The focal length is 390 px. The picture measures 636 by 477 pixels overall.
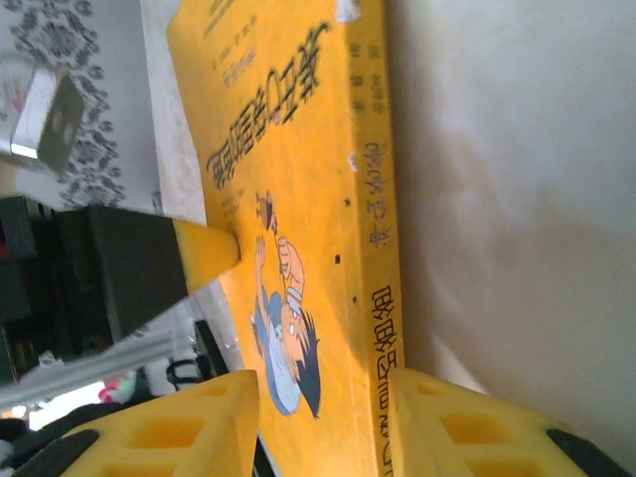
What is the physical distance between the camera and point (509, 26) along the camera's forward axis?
7.1 centimetres

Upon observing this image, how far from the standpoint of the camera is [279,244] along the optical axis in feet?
0.452

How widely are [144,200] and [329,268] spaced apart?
477 millimetres

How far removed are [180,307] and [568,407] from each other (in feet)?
1.526

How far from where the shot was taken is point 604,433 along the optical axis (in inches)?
2.80

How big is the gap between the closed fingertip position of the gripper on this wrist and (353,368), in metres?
0.015

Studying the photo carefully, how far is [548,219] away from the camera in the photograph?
0.072 metres

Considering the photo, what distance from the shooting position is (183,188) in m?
0.344

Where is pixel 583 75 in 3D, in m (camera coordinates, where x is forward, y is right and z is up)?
(0.062, 0.043, 0.027)

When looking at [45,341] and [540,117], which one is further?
[45,341]

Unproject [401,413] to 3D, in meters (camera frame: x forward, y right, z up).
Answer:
(0.074, 0.016, -0.033)

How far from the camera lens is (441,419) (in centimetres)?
6.9

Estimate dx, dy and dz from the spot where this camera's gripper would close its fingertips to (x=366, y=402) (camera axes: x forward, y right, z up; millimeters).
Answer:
(9, 12, -7)

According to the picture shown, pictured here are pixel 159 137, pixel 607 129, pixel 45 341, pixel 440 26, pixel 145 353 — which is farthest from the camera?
pixel 145 353

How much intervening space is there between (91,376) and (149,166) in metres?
0.324

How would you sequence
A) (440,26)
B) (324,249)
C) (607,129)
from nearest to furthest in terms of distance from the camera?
1. (607,129)
2. (440,26)
3. (324,249)

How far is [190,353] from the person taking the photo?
1.442ft

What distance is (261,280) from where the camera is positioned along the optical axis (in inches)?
6.45

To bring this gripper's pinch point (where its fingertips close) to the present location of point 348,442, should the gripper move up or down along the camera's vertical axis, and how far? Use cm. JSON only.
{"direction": "down", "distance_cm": 2.5}

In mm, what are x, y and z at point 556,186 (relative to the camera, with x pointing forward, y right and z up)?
(69, 43, 10)

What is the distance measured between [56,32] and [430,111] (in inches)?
16.84

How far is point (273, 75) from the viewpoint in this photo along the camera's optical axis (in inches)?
4.80

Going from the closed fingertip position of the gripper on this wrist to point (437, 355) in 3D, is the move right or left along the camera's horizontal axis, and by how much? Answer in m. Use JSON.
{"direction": "right", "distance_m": 0.032}

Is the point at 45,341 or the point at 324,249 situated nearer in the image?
the point at 324,249

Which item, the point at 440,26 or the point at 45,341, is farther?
the point at 45,341

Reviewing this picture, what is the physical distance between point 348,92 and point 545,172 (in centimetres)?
4.5

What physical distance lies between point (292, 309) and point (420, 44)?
0.091 m
